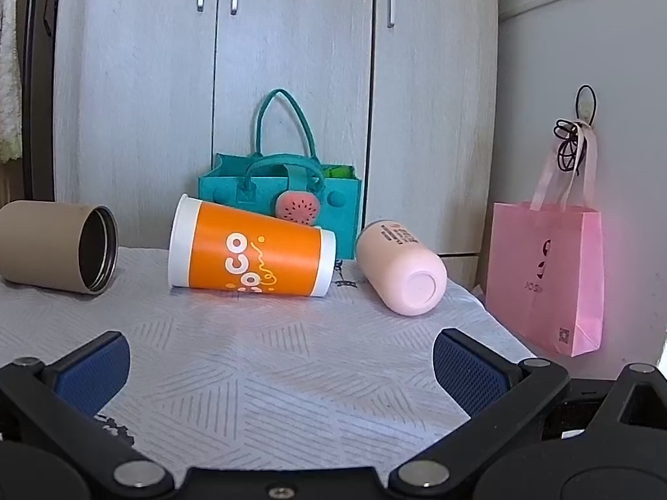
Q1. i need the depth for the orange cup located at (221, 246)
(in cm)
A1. Its depth is about 38.4 centimeters.

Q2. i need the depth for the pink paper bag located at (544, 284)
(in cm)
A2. Its depth is about 81.9 centimeters.

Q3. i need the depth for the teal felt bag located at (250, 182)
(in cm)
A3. Its depth is about 83.8 centimeters.

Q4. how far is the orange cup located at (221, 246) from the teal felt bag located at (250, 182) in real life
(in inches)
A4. 18.3 inches or so.

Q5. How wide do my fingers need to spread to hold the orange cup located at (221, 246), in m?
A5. That'd be about 0.065 meters.

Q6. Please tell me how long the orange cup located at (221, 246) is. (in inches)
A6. Maybe 5.4 inches.

